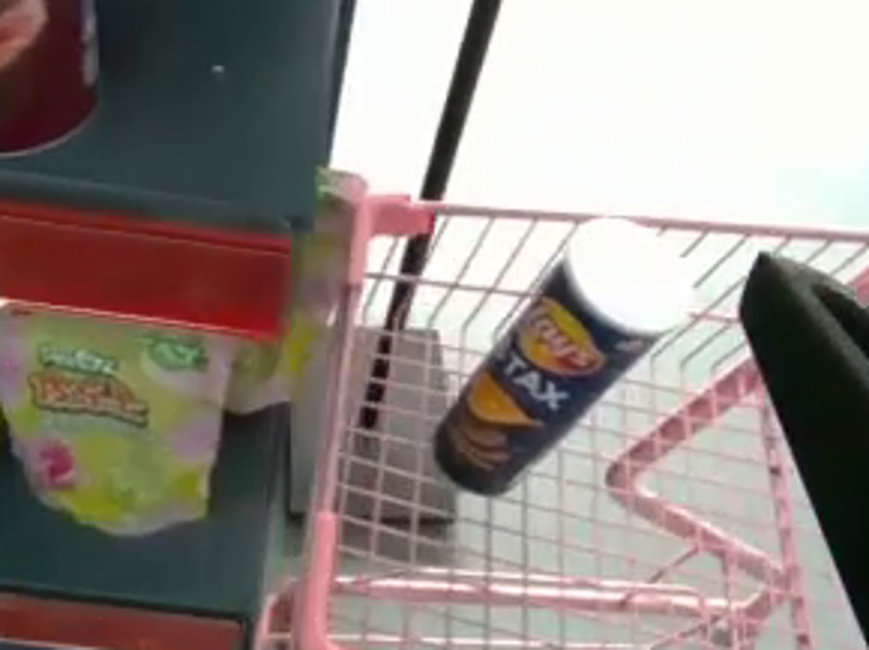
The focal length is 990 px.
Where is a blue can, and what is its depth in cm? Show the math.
Pixel: (606, 304)
Edges: (510, 327), (603, 393)
Size in the image = sqrt((603 - 510)^2 + (393 - 327)^2) = 114 px
Actual size ≈ 5.9 cm
Distance from the camera = focal length * actual size / size in the image = 990 * 5.9 / 114 = 51.2 cm
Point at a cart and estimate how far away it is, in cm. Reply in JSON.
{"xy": [600, 645], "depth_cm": 115.7}
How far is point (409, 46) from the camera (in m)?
1.855
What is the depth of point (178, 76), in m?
0.356
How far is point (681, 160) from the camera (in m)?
1.776
